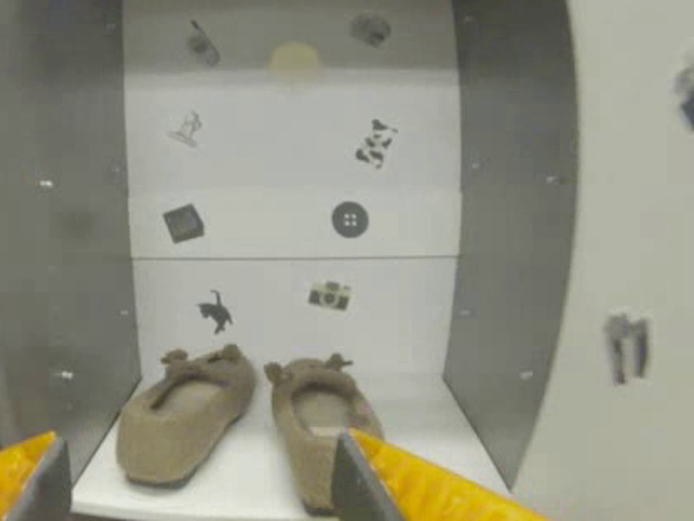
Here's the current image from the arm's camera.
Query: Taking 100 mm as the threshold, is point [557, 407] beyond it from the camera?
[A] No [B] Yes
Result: [B] Yes
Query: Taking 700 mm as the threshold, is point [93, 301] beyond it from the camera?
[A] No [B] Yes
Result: [A] No
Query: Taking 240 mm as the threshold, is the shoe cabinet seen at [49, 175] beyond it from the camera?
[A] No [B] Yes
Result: [B] Yes
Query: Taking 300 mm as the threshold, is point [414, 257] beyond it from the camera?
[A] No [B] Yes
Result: [B] Yes
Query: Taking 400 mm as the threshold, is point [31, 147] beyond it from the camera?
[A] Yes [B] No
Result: [B] No
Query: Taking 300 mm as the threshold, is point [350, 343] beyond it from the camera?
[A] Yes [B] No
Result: [A] Yes
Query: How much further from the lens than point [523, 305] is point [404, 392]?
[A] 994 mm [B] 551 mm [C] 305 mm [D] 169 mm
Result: [D] 169 mm
